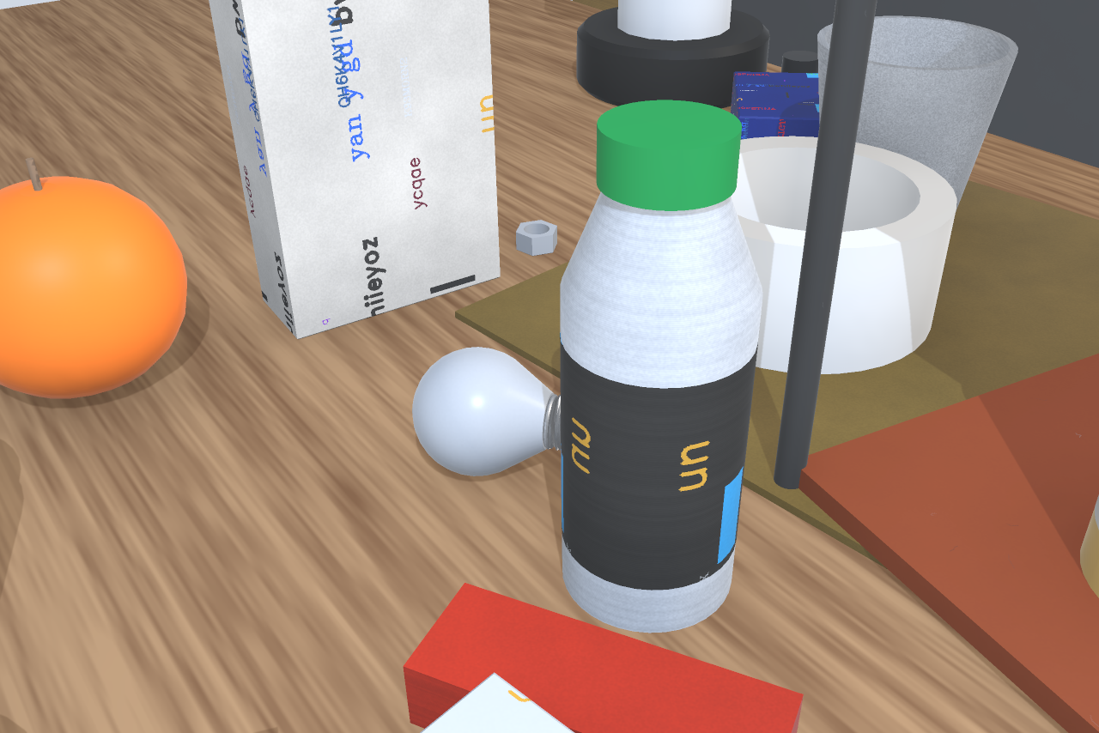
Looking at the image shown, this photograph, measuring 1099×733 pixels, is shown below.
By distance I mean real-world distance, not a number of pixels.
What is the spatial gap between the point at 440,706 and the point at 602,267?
0.344 ft

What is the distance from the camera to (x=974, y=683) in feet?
0.83

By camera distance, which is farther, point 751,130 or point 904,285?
point 751,130

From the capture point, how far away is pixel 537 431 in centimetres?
30.5

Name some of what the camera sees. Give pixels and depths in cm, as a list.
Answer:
- bulb (483,412): 29.9 cm
- bottle (657,370): 22.6 cm

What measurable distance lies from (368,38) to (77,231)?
11.2 centimetres

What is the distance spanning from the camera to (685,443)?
0.24 meters

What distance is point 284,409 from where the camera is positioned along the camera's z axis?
0.35 m

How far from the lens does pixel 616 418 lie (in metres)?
0.24

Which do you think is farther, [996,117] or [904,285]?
[996,117]

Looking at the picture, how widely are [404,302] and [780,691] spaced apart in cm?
23.1

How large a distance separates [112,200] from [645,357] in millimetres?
205

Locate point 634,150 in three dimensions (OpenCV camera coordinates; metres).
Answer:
(0.017, -0.043, 0.210)

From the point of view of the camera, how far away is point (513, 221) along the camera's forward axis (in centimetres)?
47.7

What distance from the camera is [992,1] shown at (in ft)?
2.92

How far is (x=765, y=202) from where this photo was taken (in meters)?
0.42

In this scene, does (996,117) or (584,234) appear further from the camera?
(996,117)

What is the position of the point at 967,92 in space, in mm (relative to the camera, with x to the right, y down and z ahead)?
(157, -103, 398)
